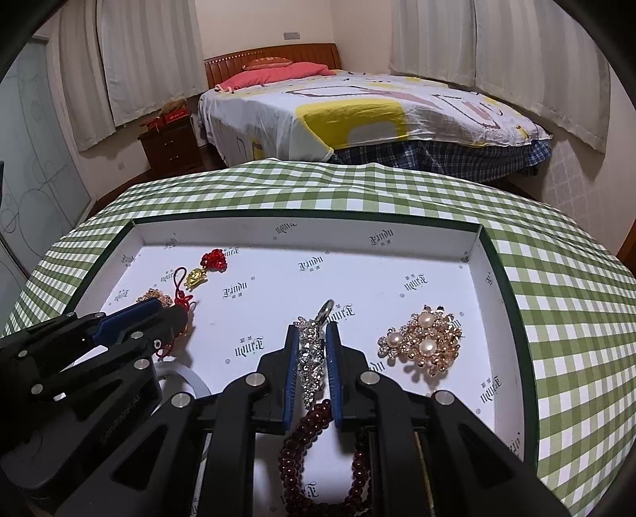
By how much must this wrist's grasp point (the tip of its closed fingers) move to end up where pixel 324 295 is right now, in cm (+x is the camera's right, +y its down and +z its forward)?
(0.8, -2.1, 3.5)

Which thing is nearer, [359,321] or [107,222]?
[359,321]

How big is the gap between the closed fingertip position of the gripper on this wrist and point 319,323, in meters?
0.01

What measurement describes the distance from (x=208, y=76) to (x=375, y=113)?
2139 mm

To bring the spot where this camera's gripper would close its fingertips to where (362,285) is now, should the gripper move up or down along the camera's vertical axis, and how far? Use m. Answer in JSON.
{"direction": "up", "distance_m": 0.027}

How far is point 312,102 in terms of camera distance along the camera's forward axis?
1.176 ft

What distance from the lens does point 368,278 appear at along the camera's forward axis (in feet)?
0.56

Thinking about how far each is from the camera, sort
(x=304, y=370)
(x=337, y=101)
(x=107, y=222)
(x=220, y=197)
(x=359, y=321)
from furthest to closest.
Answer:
(x=337, y=101), (x=107, y=222), (x=220, y=197), (x=359, y=321), (x=304, y=370)

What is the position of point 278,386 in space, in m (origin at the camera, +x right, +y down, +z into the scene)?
(-0.011, 0.040, 0.078)

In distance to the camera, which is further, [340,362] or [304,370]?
[304,370]

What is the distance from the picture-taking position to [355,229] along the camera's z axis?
0.578 ft

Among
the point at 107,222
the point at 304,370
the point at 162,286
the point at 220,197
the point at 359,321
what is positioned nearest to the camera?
the point at 304,370

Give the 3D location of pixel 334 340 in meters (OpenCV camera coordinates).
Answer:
(0.010, 0.029, 0.103)

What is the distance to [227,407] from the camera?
6.3cm

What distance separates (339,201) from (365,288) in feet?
0.31

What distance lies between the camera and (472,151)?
1.689 ft

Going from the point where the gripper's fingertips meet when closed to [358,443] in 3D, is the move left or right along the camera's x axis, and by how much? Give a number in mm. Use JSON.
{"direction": "right", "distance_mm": 22}

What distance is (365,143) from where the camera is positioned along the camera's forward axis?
1.276 ft

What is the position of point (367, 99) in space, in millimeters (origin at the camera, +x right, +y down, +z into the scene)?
(109, -331, 372)

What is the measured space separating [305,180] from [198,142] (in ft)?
7.11

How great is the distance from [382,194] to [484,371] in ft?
0.60

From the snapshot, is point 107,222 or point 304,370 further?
point 107,222

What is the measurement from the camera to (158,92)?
1.38 metres

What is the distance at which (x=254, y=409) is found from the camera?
0.221 feet

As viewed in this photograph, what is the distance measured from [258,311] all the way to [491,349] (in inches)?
6.14

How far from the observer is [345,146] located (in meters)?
0.38

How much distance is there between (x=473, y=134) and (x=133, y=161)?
2.58 meters
